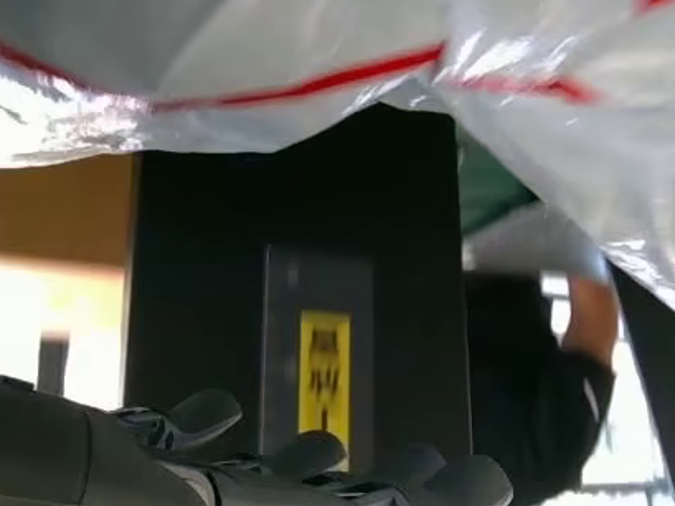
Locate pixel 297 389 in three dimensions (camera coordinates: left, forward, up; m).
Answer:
(0.017, 0.294, -0.057)

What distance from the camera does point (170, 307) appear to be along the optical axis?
0.929ft

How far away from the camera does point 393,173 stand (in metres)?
0.33

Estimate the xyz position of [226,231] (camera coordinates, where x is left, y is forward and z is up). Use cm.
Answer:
(4.6, 29.7, 0.9)

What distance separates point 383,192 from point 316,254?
0.148 ft

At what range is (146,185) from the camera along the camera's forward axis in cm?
29.0

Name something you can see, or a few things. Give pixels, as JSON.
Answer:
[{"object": "package", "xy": [606, 89]}]

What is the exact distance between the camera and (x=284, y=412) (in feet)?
0.95

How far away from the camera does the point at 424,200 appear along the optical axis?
33.3cm

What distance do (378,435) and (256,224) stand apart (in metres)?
0.10

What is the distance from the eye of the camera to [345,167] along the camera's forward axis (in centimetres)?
32.2

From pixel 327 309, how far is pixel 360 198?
5.3 centimetres

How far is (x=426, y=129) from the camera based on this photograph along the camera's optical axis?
341mm

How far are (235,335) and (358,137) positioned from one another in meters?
0.11

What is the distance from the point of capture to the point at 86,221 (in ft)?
1.16
